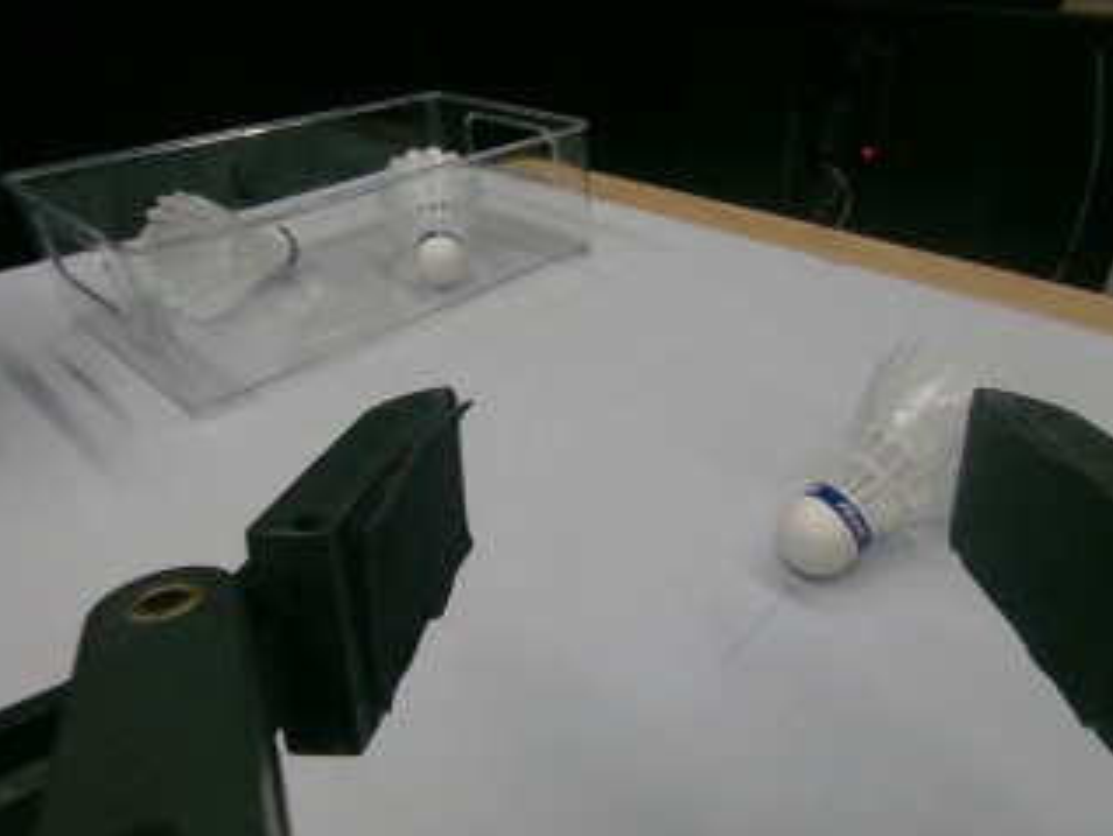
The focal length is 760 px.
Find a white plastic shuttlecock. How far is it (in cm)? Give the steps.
Position in the image: (883, 491)
Opposite edges: (826, 577), (960, 364)
Size in pixels = √((960 − 826)² + (577 − 364)²) = 252 px
True size ≈ 8.0 cm
Depth = focal length × true size ÷ size in pixels = 760 × 8.0 ÷ 252 = 24.1 cm
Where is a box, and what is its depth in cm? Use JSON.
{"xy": [246, 246], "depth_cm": 30.9}
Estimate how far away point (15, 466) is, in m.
0.297
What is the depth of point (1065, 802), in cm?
17.8
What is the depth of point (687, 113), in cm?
141.3
